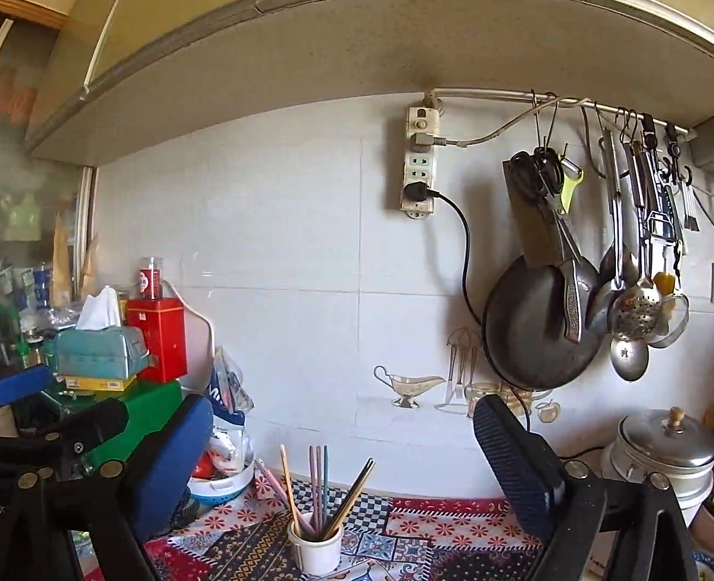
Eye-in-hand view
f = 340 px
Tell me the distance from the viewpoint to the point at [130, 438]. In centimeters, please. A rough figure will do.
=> 52cm
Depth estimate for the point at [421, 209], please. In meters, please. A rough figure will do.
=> 0.55m
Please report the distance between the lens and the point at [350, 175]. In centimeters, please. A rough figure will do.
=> 60cm
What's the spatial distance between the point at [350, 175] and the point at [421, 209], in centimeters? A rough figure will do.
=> 15cm
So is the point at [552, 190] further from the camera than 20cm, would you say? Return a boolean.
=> true
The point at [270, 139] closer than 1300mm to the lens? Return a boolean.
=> true
